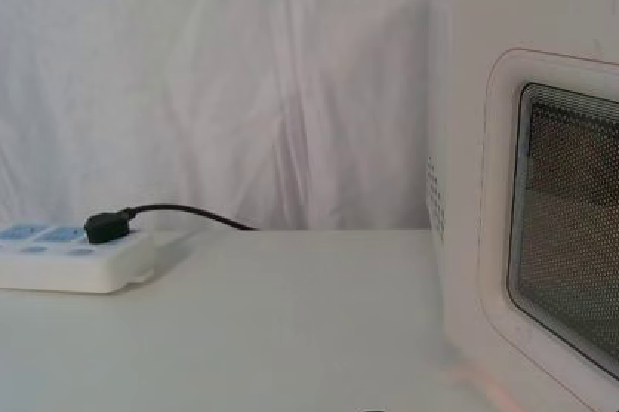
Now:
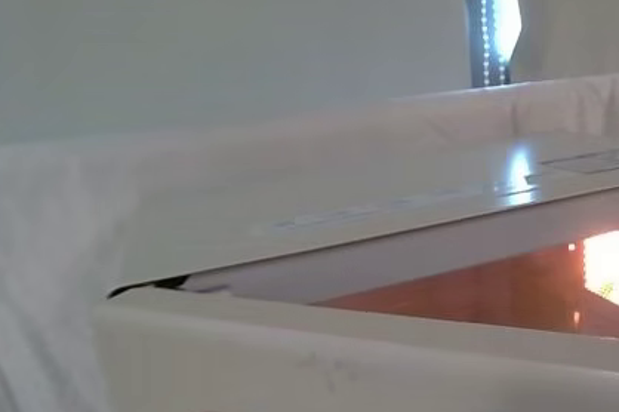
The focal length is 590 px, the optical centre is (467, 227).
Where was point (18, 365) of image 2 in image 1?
[313, 106]
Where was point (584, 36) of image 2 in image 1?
out of view
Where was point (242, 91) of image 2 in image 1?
out of view
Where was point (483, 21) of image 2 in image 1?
out of view
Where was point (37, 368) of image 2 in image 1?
[324, 112]
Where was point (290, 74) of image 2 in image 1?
out of view
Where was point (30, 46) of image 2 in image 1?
out of view
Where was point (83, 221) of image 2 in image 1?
out of view
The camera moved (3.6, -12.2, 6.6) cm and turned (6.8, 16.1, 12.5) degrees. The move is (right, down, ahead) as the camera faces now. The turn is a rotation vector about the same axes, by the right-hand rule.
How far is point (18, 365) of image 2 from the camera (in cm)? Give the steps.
Match in image 1: (313, 106)
Lens distortion: too large to triangulate
Depth by eye ≈ 50.6 cm
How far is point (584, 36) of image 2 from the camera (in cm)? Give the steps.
Match in image 1: out of view, so can't triangulate
Depth by eye ≈ 97.1 cm
